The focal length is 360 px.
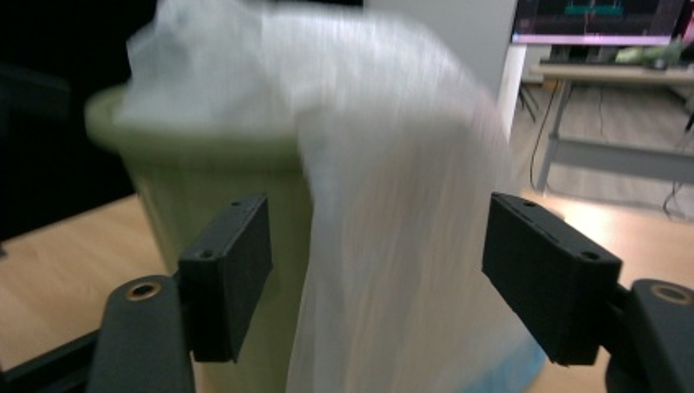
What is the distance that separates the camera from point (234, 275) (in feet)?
0.240

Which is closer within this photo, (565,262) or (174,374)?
(174,374)

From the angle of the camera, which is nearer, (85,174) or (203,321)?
(203,321)

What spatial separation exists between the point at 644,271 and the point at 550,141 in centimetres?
154.4

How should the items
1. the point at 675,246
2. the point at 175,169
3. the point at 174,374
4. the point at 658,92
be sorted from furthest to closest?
the point at 658,92 > the point at 675,246 > the point at 175,169 > the point at 174,374

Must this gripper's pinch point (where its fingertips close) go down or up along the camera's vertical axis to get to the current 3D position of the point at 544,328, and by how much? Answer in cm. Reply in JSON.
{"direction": "down", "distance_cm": 2.2}

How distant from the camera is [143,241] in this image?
0.431 meters

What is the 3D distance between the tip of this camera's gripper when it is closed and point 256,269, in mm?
41

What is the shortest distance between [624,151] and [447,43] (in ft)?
3.106

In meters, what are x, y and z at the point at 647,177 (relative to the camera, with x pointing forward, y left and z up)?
(1.597, -1.362, 0.082)

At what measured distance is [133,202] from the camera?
53.0cm

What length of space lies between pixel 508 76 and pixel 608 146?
56.5cm

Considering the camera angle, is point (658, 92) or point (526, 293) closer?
point (526, 293)

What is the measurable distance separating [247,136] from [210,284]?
82 mm

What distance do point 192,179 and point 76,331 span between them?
257 millimetres

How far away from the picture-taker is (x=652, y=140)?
3.022 metres

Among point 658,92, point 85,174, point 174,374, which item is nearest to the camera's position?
point 174,374

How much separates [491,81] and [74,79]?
64.80 inches

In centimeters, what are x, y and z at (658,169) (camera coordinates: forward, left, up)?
(155.9, -138.0, 11.6)

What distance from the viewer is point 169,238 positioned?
0.567ft

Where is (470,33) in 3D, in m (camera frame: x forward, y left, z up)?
(1.663, -0.585, 0.762)

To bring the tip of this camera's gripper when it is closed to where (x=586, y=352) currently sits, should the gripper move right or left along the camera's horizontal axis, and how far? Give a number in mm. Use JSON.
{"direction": "right", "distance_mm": 39}

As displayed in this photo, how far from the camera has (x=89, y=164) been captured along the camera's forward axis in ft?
3.496

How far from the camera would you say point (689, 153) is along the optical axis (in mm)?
1495

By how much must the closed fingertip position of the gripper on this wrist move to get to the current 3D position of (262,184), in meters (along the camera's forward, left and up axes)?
(0.034, 0.043, 0.011)

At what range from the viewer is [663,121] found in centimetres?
358.7

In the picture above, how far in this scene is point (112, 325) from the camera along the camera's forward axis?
5.5 centimetres
